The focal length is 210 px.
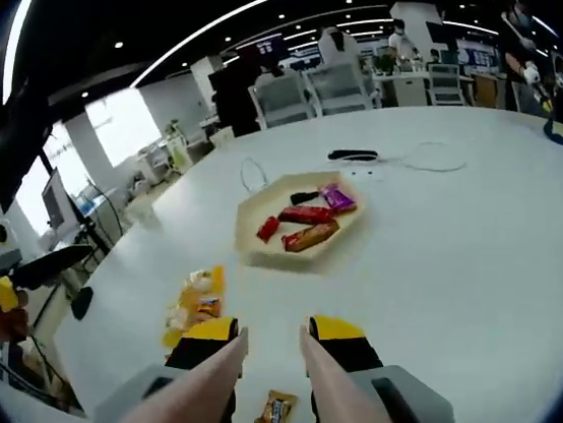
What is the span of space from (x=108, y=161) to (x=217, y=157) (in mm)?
4437

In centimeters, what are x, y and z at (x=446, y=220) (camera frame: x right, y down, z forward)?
(23.0, 1.0, 23.5)

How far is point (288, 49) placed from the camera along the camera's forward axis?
206.3 cm

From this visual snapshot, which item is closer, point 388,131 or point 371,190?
point 371,190

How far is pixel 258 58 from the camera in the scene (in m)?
2.135

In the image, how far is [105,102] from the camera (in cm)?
320.9

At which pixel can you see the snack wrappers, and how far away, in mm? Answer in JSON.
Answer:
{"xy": [312, 237], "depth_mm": 277}

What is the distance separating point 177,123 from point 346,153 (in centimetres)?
364.6

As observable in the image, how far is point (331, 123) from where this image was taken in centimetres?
75.2

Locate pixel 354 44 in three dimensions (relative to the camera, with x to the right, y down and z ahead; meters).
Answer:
(0.707, -1.598, 1.504)

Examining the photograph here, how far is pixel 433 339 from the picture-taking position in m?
0.134

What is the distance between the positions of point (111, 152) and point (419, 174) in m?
5.270

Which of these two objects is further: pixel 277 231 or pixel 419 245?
pixel 277 231

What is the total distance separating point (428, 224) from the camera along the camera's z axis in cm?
24.4

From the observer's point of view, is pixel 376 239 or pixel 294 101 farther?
pixel 294 101

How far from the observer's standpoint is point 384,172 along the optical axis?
37.7 cm

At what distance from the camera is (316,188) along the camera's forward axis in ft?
1.260

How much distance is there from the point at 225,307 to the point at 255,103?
1864mm
